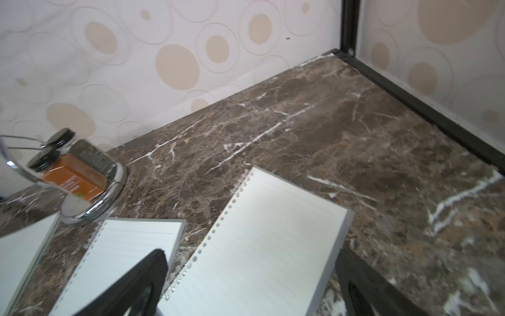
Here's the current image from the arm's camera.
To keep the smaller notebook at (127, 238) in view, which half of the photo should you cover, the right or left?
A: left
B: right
B
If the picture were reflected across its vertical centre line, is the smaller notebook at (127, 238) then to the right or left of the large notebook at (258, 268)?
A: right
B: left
A
